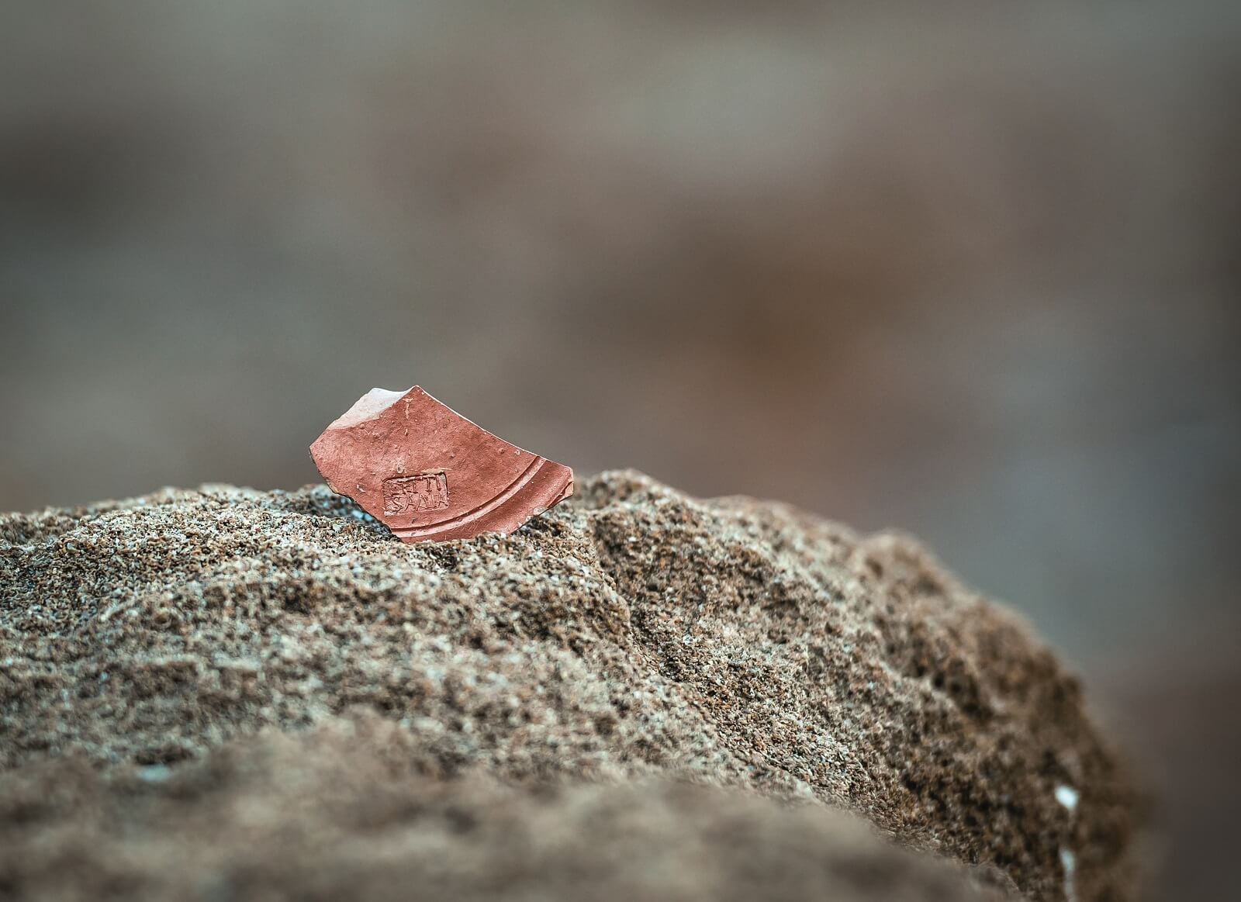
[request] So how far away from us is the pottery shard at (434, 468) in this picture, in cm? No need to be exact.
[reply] ~31 centimeters
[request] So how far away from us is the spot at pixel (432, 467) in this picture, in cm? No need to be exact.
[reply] ~31 centimeters
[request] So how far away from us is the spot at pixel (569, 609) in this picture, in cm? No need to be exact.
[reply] ~28 centimeters
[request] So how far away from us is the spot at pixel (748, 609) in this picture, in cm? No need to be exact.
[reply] ~31 centimeters
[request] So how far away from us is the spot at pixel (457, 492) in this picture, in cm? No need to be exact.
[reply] ~30 centimeters
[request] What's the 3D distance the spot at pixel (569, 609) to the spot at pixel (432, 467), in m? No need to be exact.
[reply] ~0.04 meters
